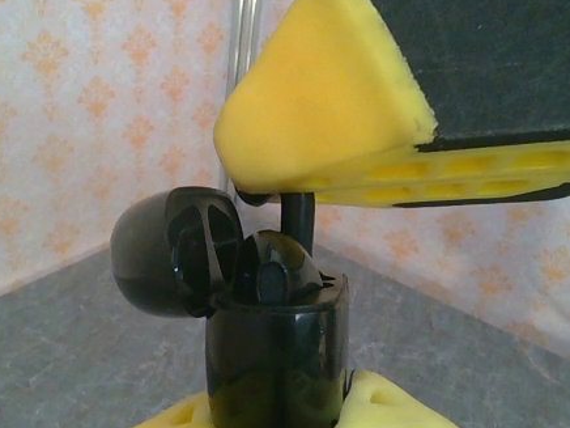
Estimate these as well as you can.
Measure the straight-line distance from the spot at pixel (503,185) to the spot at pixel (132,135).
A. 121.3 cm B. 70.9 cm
B.
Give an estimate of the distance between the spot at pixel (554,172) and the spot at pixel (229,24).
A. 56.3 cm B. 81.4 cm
B.
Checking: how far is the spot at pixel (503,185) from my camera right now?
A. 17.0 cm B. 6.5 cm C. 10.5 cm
C.
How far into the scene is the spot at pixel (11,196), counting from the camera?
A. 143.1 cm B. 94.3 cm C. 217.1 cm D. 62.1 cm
D.
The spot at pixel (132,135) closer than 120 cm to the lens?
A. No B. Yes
B.
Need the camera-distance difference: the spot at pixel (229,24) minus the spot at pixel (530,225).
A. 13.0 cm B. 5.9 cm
A.
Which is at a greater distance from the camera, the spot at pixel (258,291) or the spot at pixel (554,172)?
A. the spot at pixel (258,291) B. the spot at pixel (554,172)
B.
